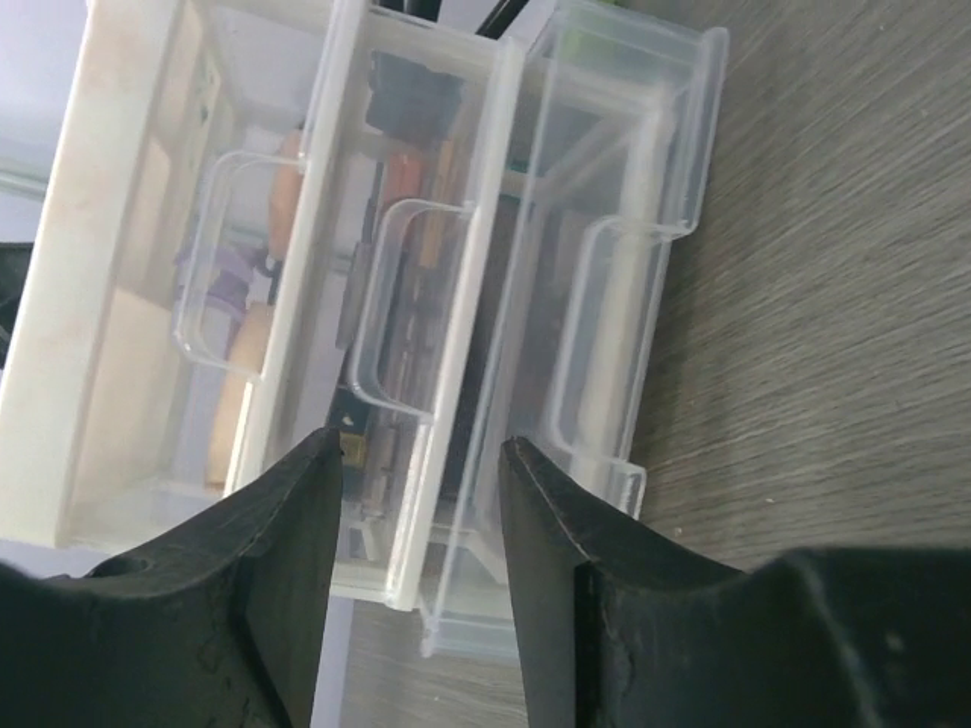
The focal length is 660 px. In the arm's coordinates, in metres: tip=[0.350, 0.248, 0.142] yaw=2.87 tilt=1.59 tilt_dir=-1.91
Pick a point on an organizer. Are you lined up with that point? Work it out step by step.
Organizer: pixel (284, 288)
Spot straight below the gripper: (853, 548)
Offset right in the image ~ -0.024 m
Offset up in the image ~ 0.070 m
Image right, in the arm's axes = (cos(yaw), sin(yaw)) = (cos(2.87), sin(2.87)) = (-0.963, 0.268)
Image up, in the arm's axes = (-sin(yaw), cos(yaw)) = (-0.268, -0.963)
Move = offset right * image right + offset up * image up = -0.024 * (-0.963, 0.268) + 0.070 * (-0.268, -0.963) = (0.004, -0.074) m
Target = tip + move = (0.350, 0.248) + (0.004, -0.074) = (0.354, 0.174) m
Distance to move = sqrt(0.004**2 + (-0.074)**2) = 0.074 m
Lined up (within 0.02 m)? 0.074 >= 0.02, so no
